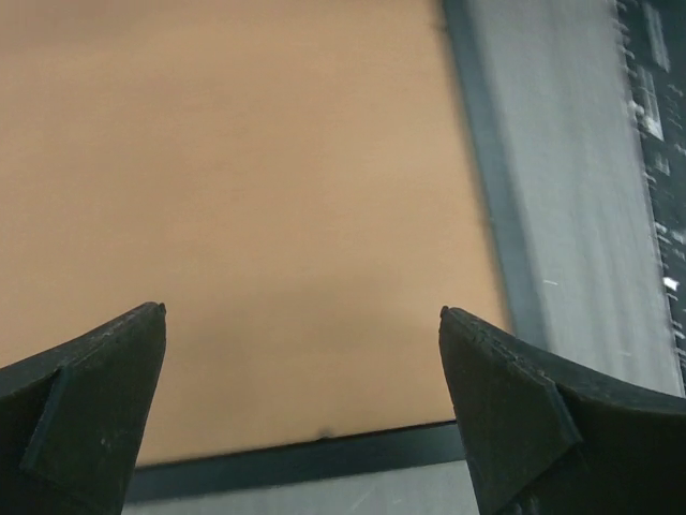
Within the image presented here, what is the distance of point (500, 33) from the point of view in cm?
28.8

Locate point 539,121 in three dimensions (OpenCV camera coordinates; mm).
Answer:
(115, -80, 280)

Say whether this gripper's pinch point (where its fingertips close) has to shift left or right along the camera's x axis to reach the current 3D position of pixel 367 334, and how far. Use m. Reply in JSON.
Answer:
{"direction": "right", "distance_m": 0.026}

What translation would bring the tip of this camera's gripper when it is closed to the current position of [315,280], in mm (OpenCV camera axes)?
(-2, -6, 110)

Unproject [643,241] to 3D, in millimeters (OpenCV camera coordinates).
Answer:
(167, -9, 269)

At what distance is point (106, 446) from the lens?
10.2 centimetres

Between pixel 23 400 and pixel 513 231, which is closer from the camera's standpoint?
pixel 23 400

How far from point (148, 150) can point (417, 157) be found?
0.160 meters

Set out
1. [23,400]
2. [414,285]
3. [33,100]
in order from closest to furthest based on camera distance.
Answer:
[23,400]
[414,285]
[33,100]

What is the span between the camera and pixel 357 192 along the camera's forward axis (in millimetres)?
265

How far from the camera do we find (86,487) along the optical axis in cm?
9.2

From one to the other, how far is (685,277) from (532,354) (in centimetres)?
22.0

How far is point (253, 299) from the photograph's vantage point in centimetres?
25.8

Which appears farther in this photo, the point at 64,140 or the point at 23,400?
the point at 64,140

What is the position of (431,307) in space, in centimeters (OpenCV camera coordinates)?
(4.8, 2.7, 25.6)

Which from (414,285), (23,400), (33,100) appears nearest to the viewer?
(23,400)

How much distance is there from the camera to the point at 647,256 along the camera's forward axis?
26.8 cm

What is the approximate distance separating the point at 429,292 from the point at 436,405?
60 millimetres

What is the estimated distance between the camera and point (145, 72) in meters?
0.281

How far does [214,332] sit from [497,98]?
8.47 inches

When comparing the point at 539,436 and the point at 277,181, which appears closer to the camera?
the point at 539,436

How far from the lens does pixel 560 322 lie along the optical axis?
26.5cm

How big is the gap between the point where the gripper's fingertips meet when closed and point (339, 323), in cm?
10.9

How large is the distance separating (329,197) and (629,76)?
190 mm

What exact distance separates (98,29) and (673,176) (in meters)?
0.363

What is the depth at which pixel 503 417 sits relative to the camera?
10.4 centimetres

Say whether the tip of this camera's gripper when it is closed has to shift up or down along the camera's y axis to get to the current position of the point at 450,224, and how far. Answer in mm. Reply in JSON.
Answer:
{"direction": "up", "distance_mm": 37}
